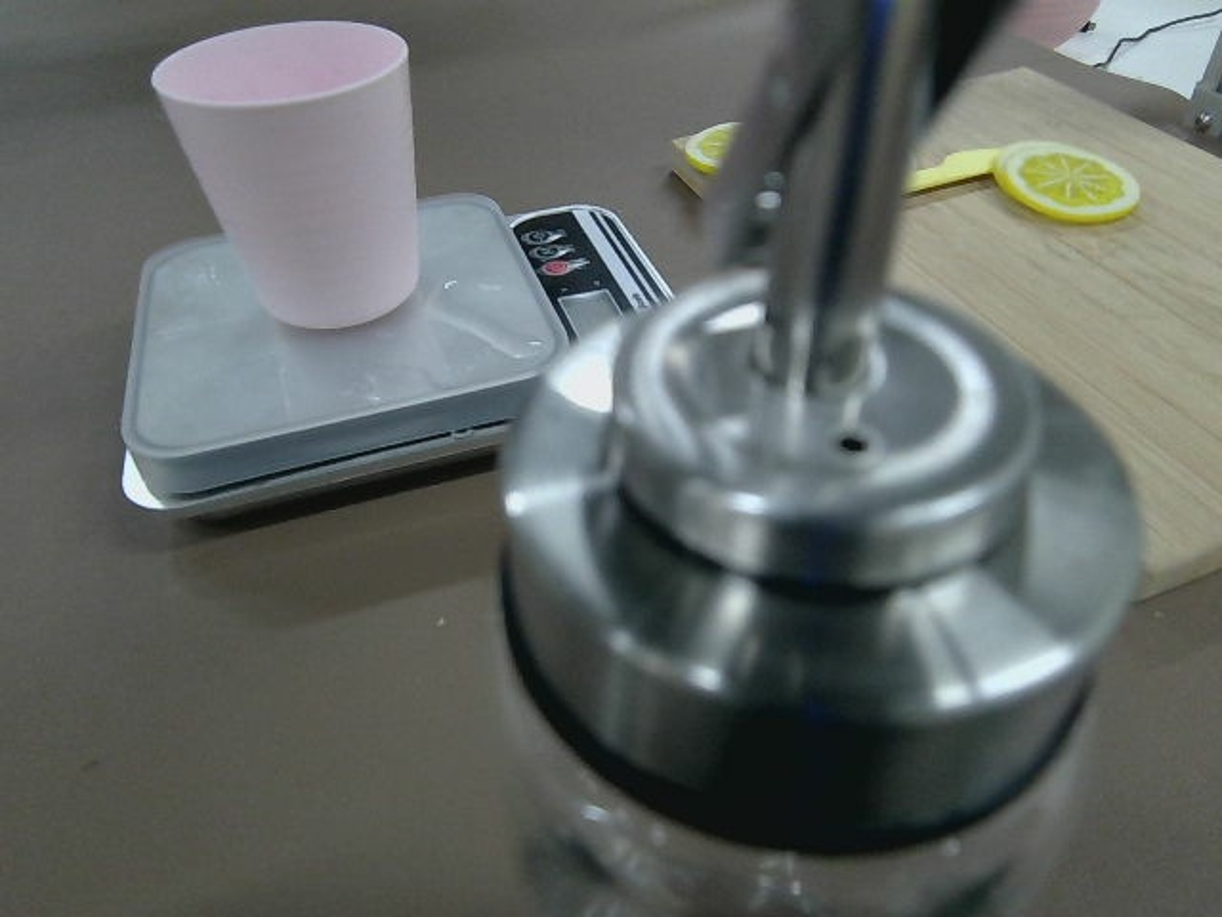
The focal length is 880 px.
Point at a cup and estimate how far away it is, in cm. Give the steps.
Position in the image: (291, 113)
Endpoints: (202, 182), (413, 168)
Size in the image = sqrt((413 - 202)^2 + (182 - 168)^2) = 211 px
Actual size: about 6.5 cm
Depth = focal length * actual size / size in the image = 880 * 6.5 / 211 = 27.1 cm
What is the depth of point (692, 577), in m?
0.146
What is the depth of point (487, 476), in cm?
31.0
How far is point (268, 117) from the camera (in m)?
0.247
